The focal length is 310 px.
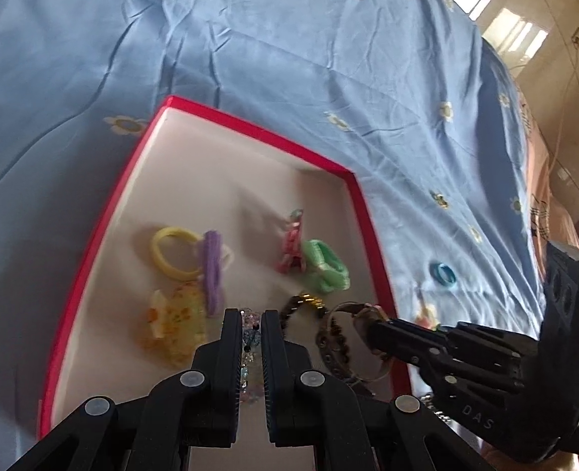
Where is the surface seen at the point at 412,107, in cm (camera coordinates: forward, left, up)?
(55.9, -25.6, 25.7)

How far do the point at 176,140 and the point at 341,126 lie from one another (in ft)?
0.894

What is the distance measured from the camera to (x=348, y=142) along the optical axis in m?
0.415

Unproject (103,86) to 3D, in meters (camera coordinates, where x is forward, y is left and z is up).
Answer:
(0.265, 0.198, 0.166)

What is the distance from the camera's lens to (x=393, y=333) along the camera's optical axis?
0.603 feet

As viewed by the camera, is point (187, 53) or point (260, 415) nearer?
point (260, 415)

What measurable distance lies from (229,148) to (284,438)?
0.262 m

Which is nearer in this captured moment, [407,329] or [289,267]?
[407,329]

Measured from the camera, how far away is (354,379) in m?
0.179

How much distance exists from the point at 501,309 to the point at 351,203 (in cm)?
31.9

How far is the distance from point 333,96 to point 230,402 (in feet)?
1.613

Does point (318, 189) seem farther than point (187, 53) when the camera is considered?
No

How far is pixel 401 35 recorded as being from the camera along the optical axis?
0.502 metres

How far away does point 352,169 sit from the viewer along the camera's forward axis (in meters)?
0.363

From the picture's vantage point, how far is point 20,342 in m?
0.101

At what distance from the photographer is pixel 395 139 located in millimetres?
522

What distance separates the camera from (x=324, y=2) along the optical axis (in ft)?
1.388

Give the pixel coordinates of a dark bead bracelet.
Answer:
(297, 301)
